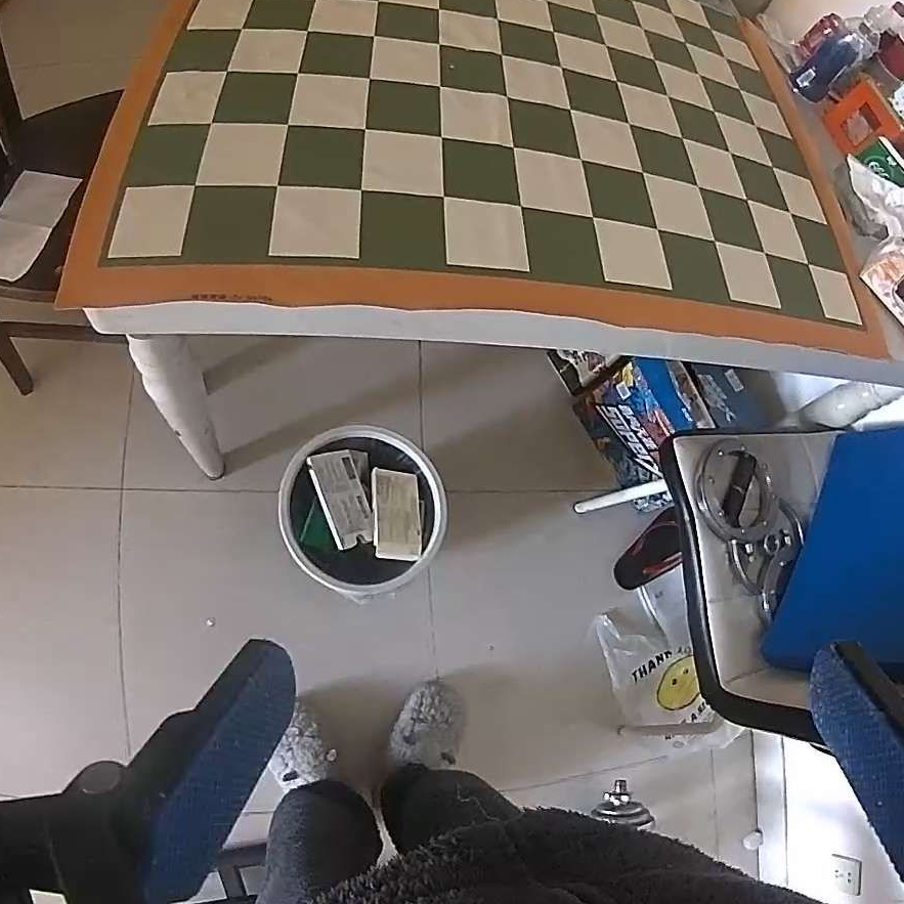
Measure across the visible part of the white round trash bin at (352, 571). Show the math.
True span ~ 25.1 cm
Edges: (323, 432), (401, 587)
Span in pixels = sqrt((401 - 323)**2 + (587 - 432)**2) = 174 px
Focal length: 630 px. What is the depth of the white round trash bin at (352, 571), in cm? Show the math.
Depth = focal length * true span / span in pixels = 630 * 25.1 / 174 = 90.9 cm
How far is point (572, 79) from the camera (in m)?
0.63
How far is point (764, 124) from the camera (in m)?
0.76
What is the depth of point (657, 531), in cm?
132.2
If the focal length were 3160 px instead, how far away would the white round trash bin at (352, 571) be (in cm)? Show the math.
Depth = focal length * true span / span in pixels = 3160 * 25.1 / 174 = 455.8 cm
